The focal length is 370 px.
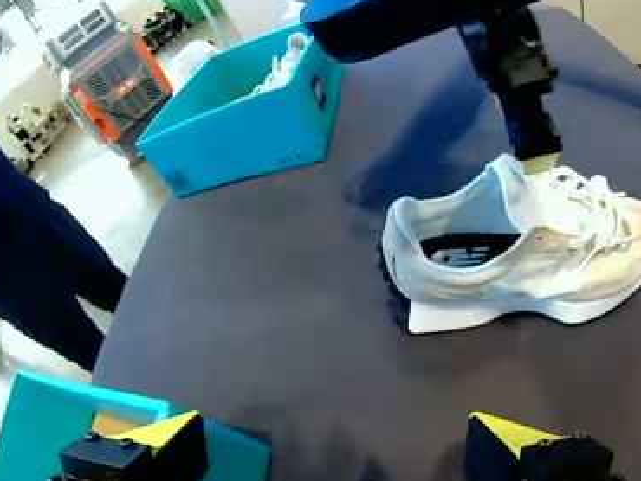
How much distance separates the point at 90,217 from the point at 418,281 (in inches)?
136.17

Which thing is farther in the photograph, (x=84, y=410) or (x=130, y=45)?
(x=130, y=45)

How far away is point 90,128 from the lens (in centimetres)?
268.3

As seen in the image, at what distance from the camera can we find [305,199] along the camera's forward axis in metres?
0.51

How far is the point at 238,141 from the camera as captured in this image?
1.790ft

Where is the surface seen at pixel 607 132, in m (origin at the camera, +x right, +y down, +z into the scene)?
(0.410, -0.173, 0.397)

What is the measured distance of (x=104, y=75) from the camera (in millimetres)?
2484

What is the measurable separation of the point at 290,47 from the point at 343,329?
568mm

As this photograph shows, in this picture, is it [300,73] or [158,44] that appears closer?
[300,73]

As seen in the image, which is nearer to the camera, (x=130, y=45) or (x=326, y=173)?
(x=326, y=173)

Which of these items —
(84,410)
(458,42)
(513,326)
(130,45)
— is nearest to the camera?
(513,326)

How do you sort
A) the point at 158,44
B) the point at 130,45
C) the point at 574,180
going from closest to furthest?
the point at 574,180 → the point at 130,45 → the point at 158,44

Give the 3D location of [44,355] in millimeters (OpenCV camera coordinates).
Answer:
(-1955, 734, 1938)

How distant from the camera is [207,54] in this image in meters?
2.01

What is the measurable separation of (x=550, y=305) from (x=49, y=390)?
1.695 feet

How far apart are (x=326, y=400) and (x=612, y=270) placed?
0.28m

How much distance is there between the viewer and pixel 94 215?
2.92 meters

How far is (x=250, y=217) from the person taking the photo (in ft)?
1.76

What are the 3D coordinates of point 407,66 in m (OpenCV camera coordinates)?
(0.176, -0.367, 0.690)

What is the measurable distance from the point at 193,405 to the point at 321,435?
0.16m

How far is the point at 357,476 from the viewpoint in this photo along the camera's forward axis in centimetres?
26.0

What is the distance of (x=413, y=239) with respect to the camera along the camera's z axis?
269mm

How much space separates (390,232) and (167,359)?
0.33 meters
